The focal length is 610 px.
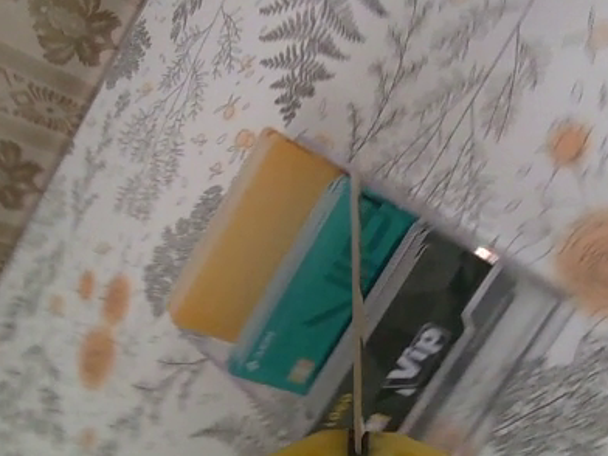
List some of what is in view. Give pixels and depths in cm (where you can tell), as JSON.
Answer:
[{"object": "clear slotted rack", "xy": [511, 320]}, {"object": "tan credit card", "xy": [253, 239], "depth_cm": 24.9}]

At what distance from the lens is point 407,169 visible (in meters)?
0.294

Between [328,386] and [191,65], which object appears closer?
[328,386]

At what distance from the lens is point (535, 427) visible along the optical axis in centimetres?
22.9

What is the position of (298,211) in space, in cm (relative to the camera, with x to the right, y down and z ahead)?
(-0.2, -0.7, 25.0)

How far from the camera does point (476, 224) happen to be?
264 mm

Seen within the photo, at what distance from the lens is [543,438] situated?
0.226 meters

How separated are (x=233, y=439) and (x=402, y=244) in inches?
6.47

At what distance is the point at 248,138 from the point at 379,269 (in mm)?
163

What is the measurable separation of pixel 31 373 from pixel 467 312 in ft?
1.166

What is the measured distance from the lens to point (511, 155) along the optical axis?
0.859 feet

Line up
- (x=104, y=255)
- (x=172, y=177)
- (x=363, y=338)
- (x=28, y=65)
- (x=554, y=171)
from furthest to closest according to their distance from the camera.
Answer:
(x=28, y=65), (x=104, y=255), (x=172, y=177), (x=554, y=171), (x=363, y=338)

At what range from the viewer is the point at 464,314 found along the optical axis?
9.14 inches

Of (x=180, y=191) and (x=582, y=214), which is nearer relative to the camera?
(x=582, y=214)

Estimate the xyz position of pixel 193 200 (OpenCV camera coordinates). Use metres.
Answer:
(-0.069, -0.017, 0.387)

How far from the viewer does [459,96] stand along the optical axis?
0.285m

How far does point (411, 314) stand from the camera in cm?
22.3

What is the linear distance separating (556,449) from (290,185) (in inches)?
5.73
